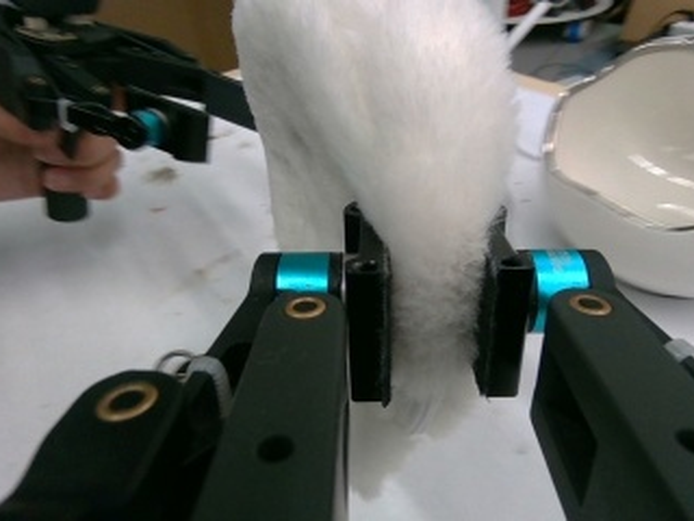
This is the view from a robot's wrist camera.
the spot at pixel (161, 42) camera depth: 28.0 cm
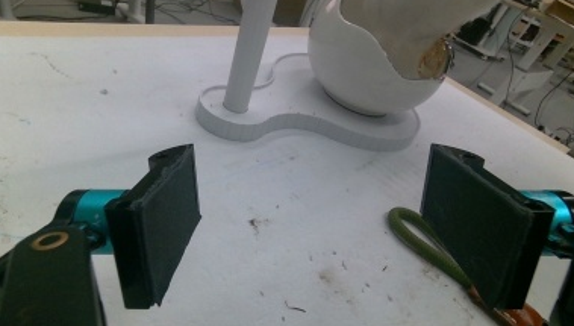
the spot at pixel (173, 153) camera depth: 9.5 cm
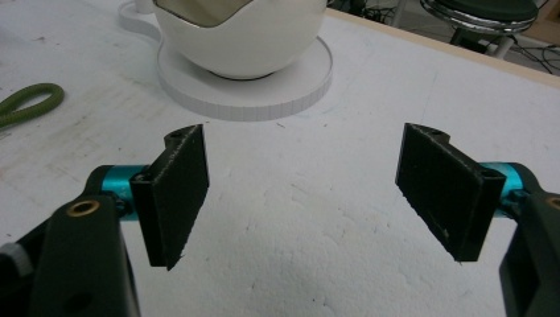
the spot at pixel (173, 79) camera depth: 24.1 cm
